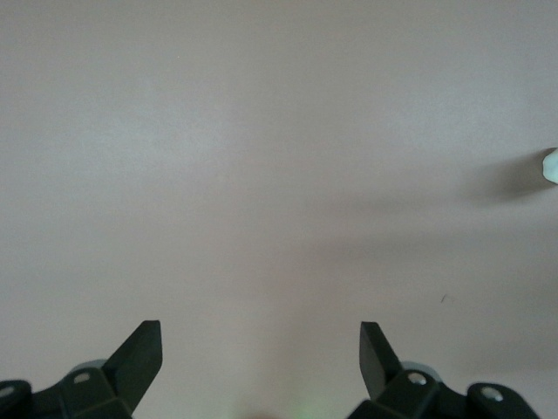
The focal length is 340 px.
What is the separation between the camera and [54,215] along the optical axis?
0.62 meters

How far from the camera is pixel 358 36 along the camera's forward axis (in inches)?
23.45

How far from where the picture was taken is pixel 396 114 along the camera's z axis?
2.026 ft

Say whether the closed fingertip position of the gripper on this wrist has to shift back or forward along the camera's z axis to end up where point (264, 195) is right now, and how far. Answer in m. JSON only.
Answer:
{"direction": "forward", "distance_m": 0.467}

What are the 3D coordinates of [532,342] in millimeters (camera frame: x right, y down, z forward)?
(518, 267, 692)

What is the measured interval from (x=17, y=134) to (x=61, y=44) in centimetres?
17.9

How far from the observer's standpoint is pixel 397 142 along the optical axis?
625 mm

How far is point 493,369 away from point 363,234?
407mm

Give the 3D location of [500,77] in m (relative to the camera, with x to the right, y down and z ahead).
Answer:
(0.400, -0.249, 0.613)

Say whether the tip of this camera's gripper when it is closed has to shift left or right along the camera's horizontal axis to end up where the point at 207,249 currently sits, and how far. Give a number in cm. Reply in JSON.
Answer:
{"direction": "left", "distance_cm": 13.0}

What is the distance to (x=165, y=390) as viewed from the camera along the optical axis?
0.68 m

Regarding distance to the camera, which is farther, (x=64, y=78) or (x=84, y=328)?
(x=84, y=328)

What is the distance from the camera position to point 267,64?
598mm

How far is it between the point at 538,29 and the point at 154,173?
2.426ft

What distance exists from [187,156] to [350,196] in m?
0.31

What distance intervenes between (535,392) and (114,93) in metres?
1.03

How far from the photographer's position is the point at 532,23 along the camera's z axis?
1.973 ft

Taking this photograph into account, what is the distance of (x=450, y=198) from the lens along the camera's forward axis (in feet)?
2.11

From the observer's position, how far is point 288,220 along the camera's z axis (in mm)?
639

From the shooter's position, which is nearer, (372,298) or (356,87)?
(356,87)

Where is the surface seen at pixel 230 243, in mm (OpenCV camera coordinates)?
(-97, 57, 642)

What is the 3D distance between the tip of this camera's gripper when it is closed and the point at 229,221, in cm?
48.2

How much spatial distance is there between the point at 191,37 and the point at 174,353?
1.960 ft

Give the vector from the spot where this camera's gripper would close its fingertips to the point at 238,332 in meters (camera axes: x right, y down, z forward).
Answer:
(-0.075, 0.173, 0.504)
